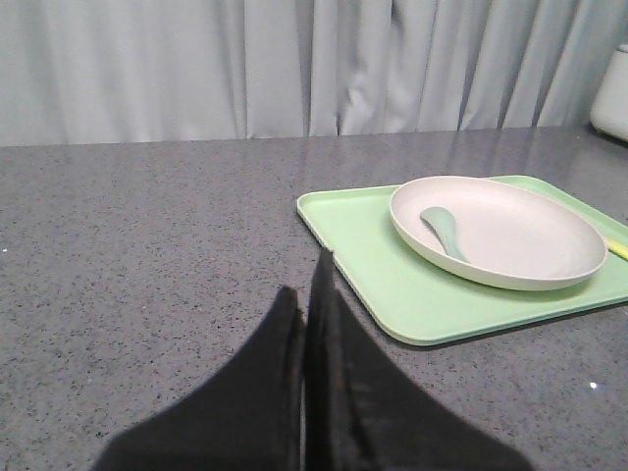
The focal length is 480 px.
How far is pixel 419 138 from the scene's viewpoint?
87.1cm

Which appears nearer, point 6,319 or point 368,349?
point 368,349

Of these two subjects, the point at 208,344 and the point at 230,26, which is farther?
the point at 230,26

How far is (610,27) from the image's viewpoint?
0.953m

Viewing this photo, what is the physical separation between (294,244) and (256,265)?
5.6 cm

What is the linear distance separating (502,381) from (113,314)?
1.004 feet

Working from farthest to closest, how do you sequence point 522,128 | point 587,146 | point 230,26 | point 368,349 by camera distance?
point 522,128 → point 587,146 → point 230,26 → point 368,349

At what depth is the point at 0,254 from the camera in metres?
0.447

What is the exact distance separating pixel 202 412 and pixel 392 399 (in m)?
0.027

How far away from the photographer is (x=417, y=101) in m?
0.881

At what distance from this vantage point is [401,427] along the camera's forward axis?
0.064 m

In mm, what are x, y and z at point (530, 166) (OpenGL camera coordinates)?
(349, 77, -785)

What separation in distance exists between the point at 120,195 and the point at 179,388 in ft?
1.031

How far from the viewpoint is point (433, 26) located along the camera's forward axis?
82.2cm

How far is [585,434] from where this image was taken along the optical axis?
1.065 ft

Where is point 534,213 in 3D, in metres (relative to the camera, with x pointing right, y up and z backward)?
(0.269, 0.000, -0.593)

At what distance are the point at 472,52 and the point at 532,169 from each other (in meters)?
0.260

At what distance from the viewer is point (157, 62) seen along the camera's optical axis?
0.692 metres

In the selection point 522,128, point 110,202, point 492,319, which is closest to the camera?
point 492,319

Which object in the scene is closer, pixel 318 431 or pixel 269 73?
pixel 318 431

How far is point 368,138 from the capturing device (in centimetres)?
84.7

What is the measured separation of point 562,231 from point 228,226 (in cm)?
38.2

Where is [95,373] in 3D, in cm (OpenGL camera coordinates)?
(-15.1, -11.0, -33.4)
